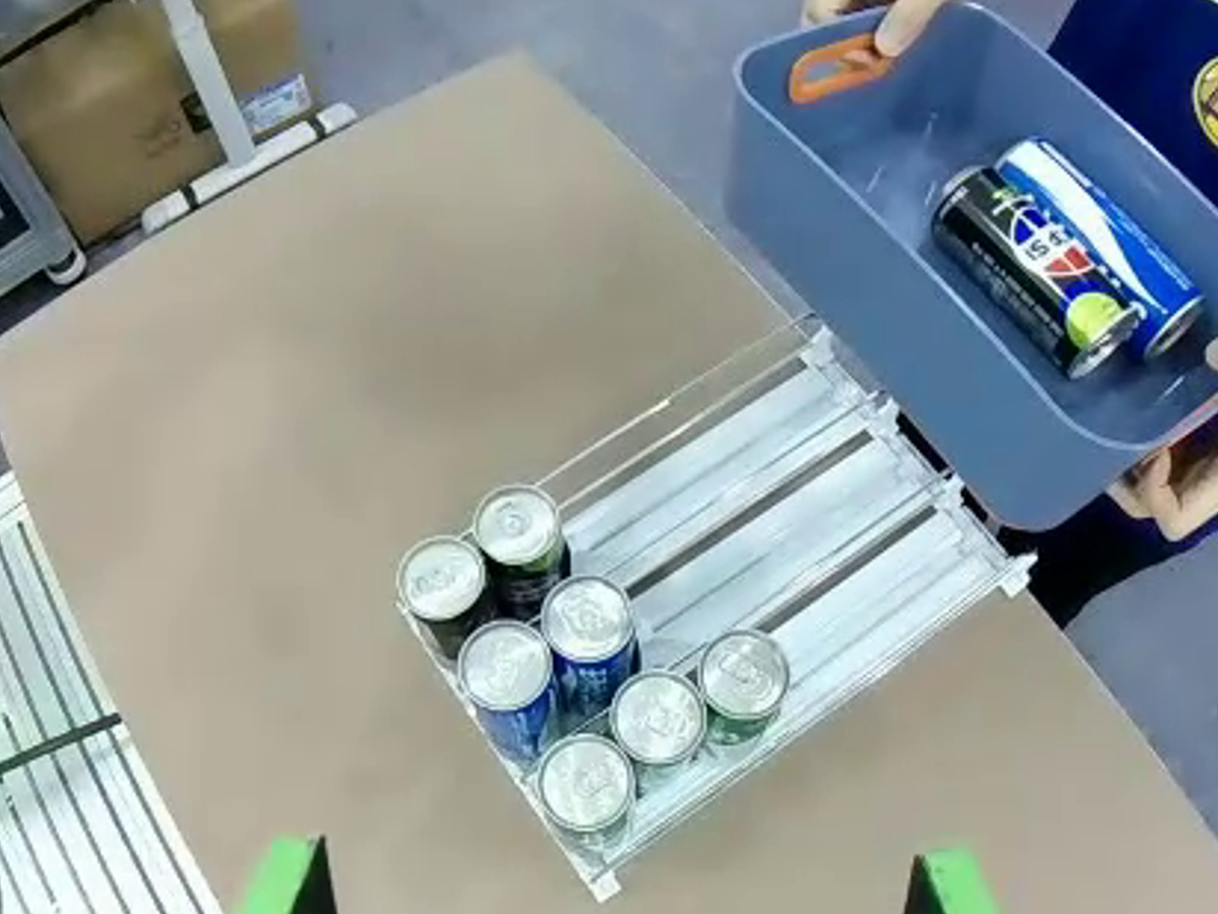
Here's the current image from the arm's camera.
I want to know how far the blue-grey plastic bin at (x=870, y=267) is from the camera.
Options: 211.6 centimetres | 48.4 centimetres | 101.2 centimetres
48.4 centimetres
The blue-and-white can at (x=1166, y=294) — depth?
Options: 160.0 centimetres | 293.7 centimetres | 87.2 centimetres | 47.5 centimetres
47.5 centimetres
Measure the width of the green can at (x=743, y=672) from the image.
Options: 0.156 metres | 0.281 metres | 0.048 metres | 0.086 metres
0.048 metres
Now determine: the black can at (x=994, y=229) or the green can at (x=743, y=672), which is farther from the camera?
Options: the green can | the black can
the green can
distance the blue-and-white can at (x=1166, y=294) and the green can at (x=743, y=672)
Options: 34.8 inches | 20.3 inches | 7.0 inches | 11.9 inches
11.9 inches
